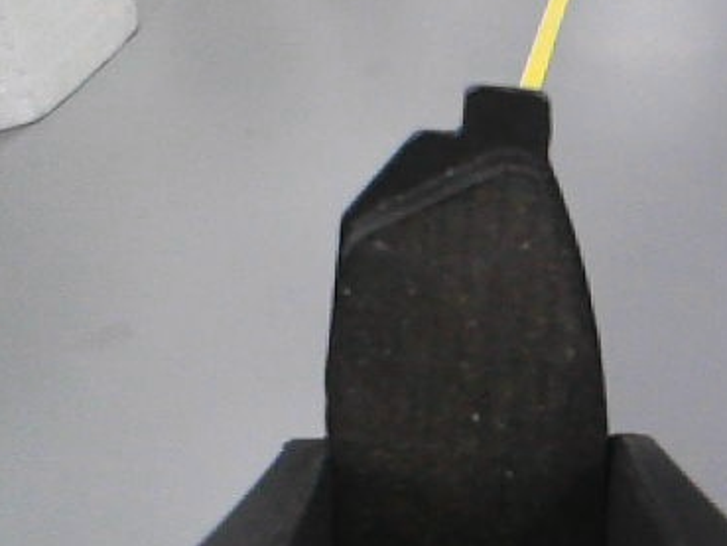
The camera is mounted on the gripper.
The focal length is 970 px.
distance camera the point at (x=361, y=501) 0.12 metres
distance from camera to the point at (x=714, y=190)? 1.94 metres
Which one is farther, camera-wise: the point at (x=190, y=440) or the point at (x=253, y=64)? the point at (x=253, y=64)
